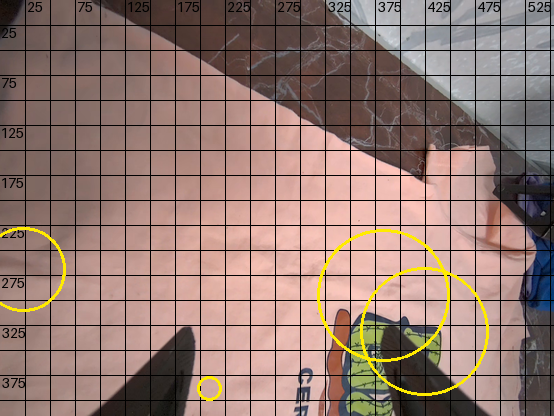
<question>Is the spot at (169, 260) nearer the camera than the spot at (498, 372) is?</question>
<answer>yes</answer>
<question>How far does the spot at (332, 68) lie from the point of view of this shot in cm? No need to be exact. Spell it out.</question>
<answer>twenty-four centimetres</answer>
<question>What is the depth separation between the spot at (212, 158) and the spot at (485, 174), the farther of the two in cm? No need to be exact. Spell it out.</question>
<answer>eighteen centimetres</answer>
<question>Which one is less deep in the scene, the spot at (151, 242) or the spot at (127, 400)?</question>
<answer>the spot at (127, 400)</answer>
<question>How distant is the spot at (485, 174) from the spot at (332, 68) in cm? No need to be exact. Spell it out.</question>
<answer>thirty-two centimetres</answer>
